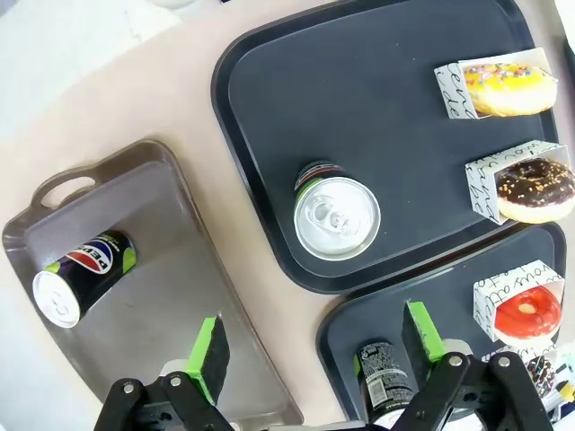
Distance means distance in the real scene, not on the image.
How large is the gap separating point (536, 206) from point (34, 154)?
0.51m

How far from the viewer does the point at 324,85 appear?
0.27m

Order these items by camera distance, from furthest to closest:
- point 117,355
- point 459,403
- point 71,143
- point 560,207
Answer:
point 117,355 → point 71,143 → point 560,207 → point 459,403

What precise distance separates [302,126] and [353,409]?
363 millimetres

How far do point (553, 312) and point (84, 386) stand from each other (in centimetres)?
64.7

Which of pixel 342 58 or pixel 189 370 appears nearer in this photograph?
pixel 189 370

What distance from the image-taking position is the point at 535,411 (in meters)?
0.06

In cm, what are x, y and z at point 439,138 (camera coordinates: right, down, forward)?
(14.6, -7.8, 28.2)

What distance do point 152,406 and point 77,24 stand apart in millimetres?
369

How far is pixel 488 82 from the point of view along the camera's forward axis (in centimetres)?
19.8

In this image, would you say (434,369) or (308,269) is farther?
(308,269)

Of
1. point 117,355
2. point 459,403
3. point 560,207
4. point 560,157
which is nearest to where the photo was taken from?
point 459,403

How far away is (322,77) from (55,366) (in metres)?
0.56

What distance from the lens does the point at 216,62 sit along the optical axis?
0.880 ft

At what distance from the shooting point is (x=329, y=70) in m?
0.27

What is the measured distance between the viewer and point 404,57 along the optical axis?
0.26 meters

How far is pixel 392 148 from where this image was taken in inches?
11.26

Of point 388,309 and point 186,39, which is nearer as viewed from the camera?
point 186,39

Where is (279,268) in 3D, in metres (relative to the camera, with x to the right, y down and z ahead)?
(-0.008, 0.048, 0.326)

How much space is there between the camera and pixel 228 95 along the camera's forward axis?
275 mm

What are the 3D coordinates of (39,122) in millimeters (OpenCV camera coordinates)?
(-283, -111, 284)

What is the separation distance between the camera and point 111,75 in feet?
0.89

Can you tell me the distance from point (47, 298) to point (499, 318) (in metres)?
0.43
